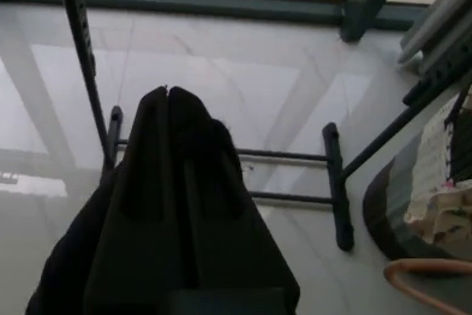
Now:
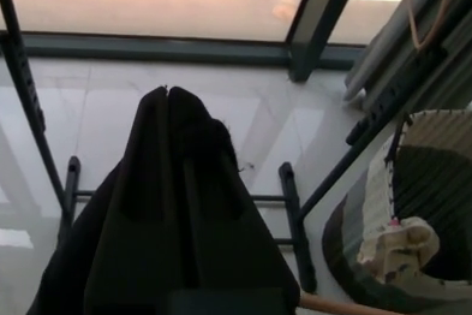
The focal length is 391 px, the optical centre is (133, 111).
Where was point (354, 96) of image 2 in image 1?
[410, 59]
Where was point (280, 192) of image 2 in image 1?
[322, 153]
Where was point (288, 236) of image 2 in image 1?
[328, 195]
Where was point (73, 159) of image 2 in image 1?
[116, 108]
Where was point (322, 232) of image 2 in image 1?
[364, 194]
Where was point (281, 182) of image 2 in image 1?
[324, 142]
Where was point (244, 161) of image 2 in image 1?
[285, 119]
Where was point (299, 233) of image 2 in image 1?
[340, 193]
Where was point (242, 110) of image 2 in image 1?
[287, 68]
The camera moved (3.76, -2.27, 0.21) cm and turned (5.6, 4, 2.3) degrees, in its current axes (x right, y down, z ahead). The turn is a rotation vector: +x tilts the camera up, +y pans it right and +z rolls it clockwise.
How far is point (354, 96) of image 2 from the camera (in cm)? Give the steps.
Same point in image 1: (410, 59)
Lens distortion: small
With the camera's turn undone = (410, 59) rotated by (-5.6, -4, -2.3) degrees = (367, 89)
Shift in x = 367 − 354 = 13 px
Pixels from centre = 367 − 133 = 234 px
Depth = (focal length × move right − pixels from centre × move ahead) / shift = (391 × 3.76 − 234 × 0.21) / 13 = (1470.16 − 49.14) / 13 = 1421.02 / 13 = 109.3 cm
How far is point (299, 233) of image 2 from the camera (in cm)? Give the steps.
Same point in image 1: (340, 193)
Lens distortion: small
With the camera's turn undone = (340, 193) rotated by (-5.6, -4, -2.3) degrees = (315, 222)
Shift in x = 315 − 299 = 16 px
Pixels from centre = 315 − 133 = 182 px
Depth = (focal length × move right − pixels from centre × move ahead) / shift = (391 × 3.76 − 182 × 0.21) / 16 = (1470.16 − 38.22) / 16 = 1431.94 / 16 = 89.5 cm
